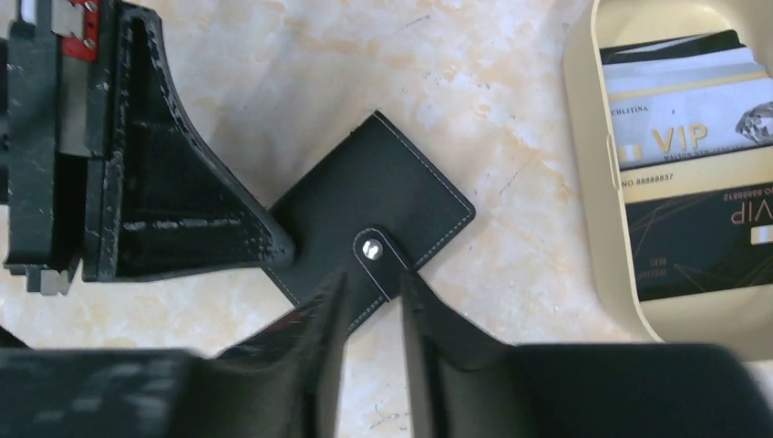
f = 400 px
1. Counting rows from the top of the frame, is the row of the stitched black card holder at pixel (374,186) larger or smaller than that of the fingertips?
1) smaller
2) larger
1
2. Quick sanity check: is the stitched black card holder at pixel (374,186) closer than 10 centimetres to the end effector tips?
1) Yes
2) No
1
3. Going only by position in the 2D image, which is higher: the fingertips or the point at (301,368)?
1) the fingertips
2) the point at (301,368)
1
